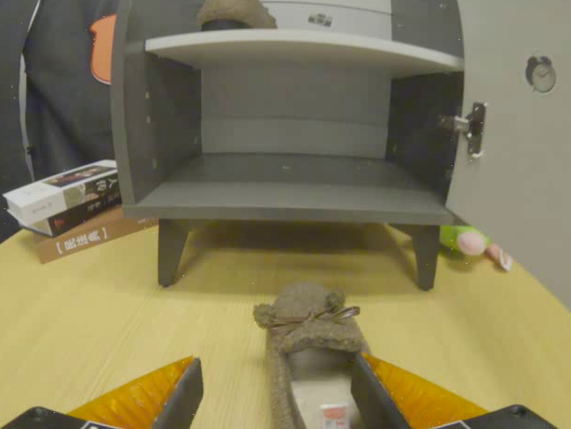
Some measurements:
**Question:** Give a pixel on the green toy, and its distance along the optical axis in millimetres.
**Answer:** (x=470, y=241), 396 millimetres

**Question:** i need the depth for pixel (x=315, y=205)
**Answer:** 294 millimetres.

**Question:** Camera-to-pixel (x=495, y=220) range?
**Answer:** 223 millimetres.

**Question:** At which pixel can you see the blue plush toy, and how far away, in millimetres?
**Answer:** I can't find the blue plush toy in this picture.

**Question:** Find the shoe cabinet and give the pixel.
**Answer:** (x=287, y=91)

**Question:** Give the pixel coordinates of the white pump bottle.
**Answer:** I can't find the white pump bottle in this picture.

**Question:** In this picture, how far from the camera is the wooden table at (x=40, y=343)?
**Answer:** 216 millimetres.

